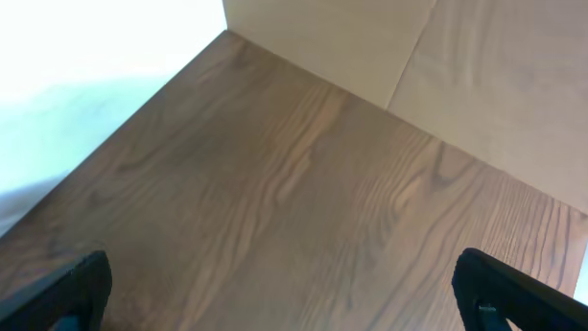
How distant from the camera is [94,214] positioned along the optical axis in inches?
20.78

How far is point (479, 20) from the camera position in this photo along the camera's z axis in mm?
392

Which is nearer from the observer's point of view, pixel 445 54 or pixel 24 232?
pixel 445 54

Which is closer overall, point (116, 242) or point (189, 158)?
point (116, 242)

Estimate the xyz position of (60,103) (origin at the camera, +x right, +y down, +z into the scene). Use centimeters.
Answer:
(-36.8, -9.9, 47.7)

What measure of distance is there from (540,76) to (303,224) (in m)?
0.387

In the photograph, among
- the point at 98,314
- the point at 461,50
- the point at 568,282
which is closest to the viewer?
the point at 98,314

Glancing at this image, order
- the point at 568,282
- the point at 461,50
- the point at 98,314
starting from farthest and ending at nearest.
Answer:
the point at 568,282
the point at 461,50
the point at 98,314

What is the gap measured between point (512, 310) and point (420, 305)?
0.459 meters

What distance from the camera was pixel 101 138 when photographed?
0.582 meters

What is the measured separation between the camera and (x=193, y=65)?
26.41 inches

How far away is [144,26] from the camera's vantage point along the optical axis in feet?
1.740

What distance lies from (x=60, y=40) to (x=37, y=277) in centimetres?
36.9

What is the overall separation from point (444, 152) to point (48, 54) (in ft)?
2.165

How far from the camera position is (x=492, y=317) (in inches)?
3.43

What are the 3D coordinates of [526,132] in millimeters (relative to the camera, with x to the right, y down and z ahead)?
(355, -50, 481)

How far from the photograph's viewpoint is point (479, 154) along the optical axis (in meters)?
0.572

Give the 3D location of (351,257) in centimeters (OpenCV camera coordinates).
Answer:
(9.2, 14.8, 50.3)

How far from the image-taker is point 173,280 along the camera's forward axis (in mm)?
483

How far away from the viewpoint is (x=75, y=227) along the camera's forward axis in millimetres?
517

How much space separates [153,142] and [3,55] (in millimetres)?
250

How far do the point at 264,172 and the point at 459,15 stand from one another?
37.4cm

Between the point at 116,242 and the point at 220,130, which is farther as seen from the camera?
the point at 220,130
